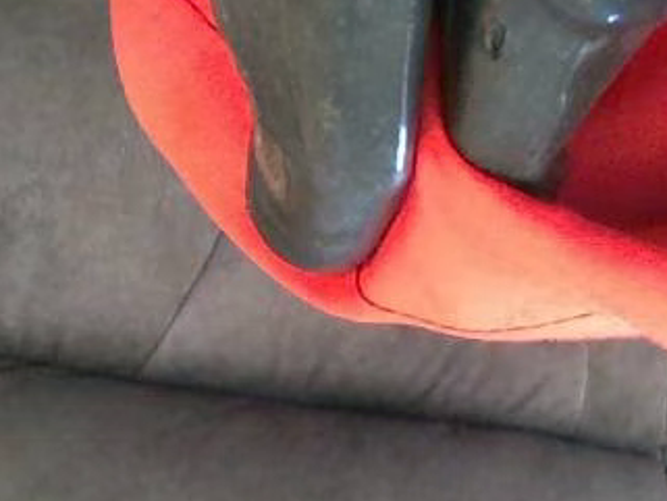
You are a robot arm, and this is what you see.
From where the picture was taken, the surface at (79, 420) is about 44.9 cm away.
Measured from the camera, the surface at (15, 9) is 46.5 cm away.
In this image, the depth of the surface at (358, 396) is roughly 53.3 cm.
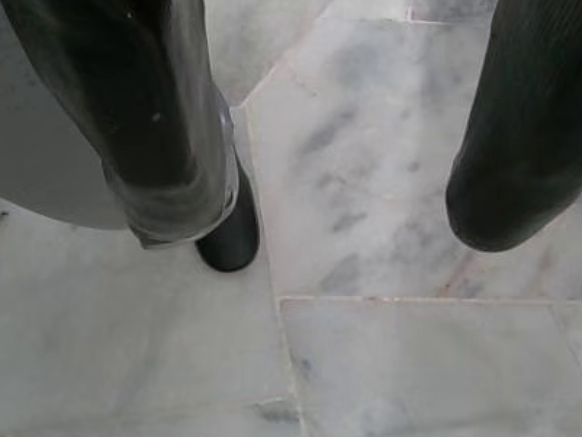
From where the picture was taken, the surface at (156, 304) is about 58.5 cm away.
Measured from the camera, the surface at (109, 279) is 58.5 cm away.
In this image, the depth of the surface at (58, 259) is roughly 58.4 cm.
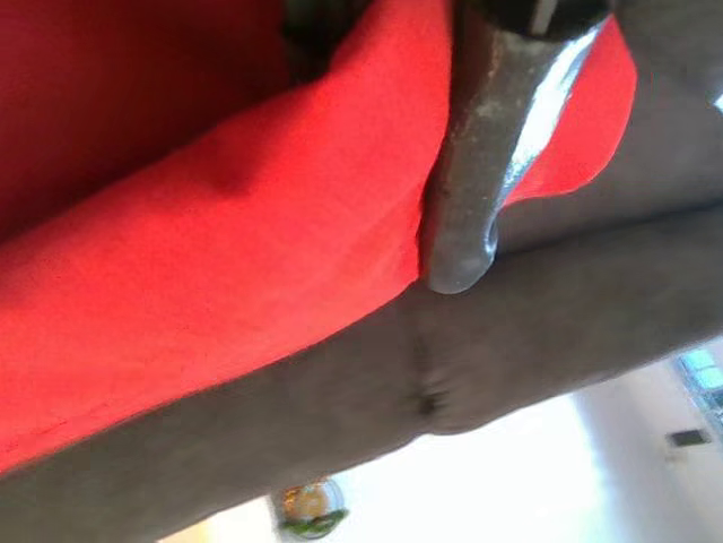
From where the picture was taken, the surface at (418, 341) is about 56.0 cm away.
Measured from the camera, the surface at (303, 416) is 51.0 cm away.
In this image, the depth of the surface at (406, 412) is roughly 54.5 cm.
